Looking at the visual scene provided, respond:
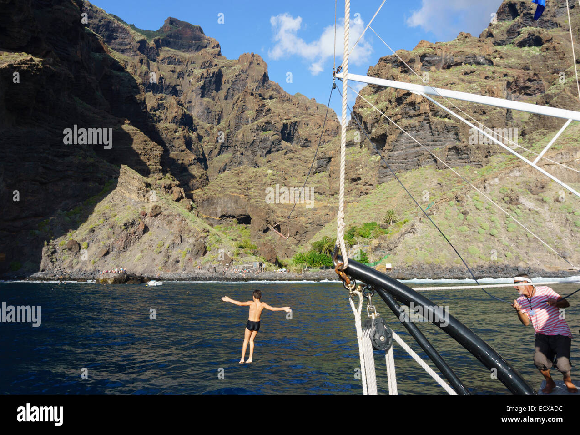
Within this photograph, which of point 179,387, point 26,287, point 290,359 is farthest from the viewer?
point 26,287

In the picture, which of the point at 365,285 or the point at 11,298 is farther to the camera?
the point at 11,298

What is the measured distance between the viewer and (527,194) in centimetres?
7384

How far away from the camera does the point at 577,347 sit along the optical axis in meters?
13.8

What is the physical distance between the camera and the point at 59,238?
256 ft

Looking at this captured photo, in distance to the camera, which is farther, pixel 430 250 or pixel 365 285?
pixel 430 250

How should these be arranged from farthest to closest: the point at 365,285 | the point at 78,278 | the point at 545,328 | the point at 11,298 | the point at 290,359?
the point at 78,278 → the point at 11,298 → the point at 290,359 → the point at 545,328 → the point at 365,285

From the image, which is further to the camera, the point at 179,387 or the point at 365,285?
the point at 179,387

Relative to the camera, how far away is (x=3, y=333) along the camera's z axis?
19474 mm

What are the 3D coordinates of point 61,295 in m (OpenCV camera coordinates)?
(-25.96, 8.87, 41.20)

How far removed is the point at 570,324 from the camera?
1854 centimetres

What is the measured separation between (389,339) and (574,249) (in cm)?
7632

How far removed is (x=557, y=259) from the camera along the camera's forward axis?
213 feet

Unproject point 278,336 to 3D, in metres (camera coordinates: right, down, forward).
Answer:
(-0.57, 5.66, 17.33)

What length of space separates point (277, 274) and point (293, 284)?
50.1ft

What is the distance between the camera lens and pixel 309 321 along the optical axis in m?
21.9

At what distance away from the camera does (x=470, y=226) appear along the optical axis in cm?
7640

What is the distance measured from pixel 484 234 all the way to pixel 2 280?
94416mm

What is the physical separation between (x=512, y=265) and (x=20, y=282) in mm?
89034

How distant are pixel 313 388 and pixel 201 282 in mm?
62505

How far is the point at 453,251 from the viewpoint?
246 feet

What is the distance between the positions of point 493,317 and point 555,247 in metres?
56.5

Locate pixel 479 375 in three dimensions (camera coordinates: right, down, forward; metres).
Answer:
(5.50, 4.57, 10.51)
